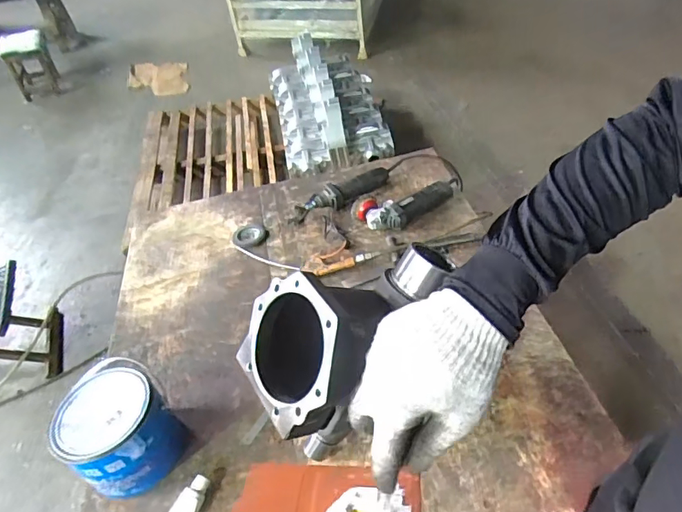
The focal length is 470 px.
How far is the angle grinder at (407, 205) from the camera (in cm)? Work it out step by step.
Opposite edges: (367, 225), (461, 188)
Actual size ≈ 28.1 cm
Size in the image = √((461 - 367)² + (225 - 188)²) = 101 px
Depth = focal length · actual size / size in the image = 470 · 28.1 / 101 = 130.8 cm
